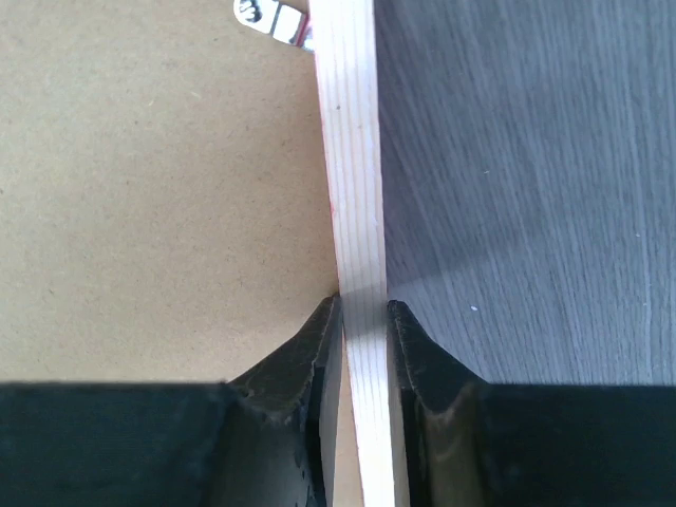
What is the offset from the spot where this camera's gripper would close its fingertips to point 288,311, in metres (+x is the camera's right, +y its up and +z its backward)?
(-0.026, -0.003, -0.015)

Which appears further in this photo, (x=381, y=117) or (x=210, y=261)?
(x=210, y=261)

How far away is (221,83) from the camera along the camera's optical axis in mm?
126

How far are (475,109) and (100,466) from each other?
127 mm

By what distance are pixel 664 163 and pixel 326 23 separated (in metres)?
0.12

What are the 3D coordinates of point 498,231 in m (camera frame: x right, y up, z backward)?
(0.054, 0.007, -0.151)

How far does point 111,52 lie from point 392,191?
0.277 feet

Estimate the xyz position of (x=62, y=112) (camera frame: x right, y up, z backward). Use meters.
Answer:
(-0.074, 0.038, -0.129)

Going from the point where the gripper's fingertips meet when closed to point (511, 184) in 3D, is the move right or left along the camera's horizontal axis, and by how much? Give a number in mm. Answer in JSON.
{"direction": "right", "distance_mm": 47}

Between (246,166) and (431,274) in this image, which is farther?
(431,274)

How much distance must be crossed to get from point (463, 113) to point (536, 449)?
0.12 meters

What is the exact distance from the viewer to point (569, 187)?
0.14 metres

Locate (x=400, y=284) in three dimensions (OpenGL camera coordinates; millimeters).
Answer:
(22, -11, -160)

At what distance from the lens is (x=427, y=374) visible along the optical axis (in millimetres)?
83

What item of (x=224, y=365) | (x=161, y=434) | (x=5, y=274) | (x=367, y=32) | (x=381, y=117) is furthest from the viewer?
(x=224, y=365)

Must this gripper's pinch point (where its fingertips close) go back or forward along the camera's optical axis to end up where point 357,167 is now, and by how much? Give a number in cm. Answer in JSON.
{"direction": "back", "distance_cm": 2.1}

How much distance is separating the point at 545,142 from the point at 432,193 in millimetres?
38

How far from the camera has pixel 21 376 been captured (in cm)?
17.3

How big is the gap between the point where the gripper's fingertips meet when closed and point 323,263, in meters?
0.02

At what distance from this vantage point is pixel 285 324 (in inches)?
6.59

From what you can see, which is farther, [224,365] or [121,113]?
[224,365]

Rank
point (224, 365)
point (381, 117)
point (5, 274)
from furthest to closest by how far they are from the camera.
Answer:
point (224, 365) > point (5, 274) > point (381, 117)

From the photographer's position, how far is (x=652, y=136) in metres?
0.14

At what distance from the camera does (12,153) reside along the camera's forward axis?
0.13 m

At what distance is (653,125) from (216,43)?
0.13 m

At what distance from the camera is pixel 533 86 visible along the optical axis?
12.8cm

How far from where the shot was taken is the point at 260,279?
157 millimetres
